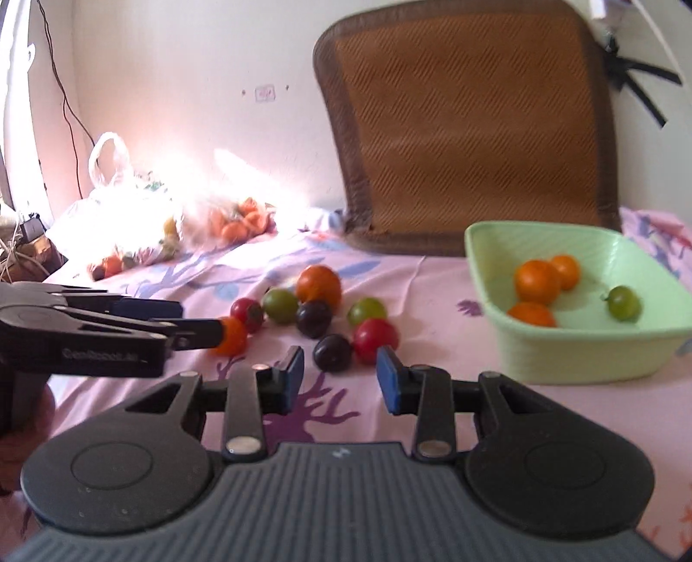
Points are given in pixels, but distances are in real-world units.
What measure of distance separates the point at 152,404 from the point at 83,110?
2.903 feet

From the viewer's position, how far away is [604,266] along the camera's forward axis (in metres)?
0.231

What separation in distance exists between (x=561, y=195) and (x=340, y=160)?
0.310 meters

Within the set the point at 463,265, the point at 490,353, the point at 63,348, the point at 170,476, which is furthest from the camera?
the point at 463,265

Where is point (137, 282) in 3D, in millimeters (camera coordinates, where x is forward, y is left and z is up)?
(366, 263, -7)

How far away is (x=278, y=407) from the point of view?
0.295 feet

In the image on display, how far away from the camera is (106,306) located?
18.0 centimetres

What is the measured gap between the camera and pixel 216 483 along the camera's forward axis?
46 millimetres

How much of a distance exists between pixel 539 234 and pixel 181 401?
30.5cm

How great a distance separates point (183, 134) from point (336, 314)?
472mm

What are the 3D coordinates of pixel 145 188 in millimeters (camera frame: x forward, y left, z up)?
(456, 322, 148)

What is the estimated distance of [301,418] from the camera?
17.2 cm

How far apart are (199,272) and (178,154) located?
0.298 metres

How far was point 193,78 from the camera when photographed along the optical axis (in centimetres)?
44.1

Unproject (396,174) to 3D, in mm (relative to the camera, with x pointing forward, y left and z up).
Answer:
(415, -79, 138)

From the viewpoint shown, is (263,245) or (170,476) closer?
(170,476)

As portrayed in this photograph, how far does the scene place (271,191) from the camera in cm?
50.7

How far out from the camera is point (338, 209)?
48.7 centimetres

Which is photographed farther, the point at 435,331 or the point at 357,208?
the point at 357,208

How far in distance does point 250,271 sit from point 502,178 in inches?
13.13

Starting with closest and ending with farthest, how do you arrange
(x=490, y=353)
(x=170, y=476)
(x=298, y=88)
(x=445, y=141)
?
(x=170, y=476)
(x=490, y=353)
(x=445, y=141)
(x=298, y=88)

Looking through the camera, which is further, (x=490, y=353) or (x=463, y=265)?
(x=463, y=265)

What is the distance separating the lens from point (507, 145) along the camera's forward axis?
33.5 cm
